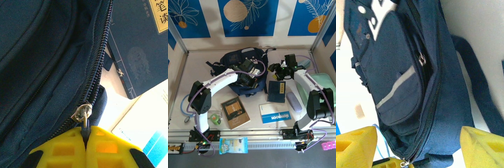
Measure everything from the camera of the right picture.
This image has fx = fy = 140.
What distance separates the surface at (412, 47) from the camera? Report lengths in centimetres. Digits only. 17.5
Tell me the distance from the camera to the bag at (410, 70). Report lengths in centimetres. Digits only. 18.8
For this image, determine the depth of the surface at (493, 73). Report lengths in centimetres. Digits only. 18.8
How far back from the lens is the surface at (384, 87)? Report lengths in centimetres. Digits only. 27.9
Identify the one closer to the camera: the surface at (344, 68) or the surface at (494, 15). surface at (494, 15)
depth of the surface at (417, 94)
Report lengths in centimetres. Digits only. 18.5
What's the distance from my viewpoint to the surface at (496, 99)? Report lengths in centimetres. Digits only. 19.5
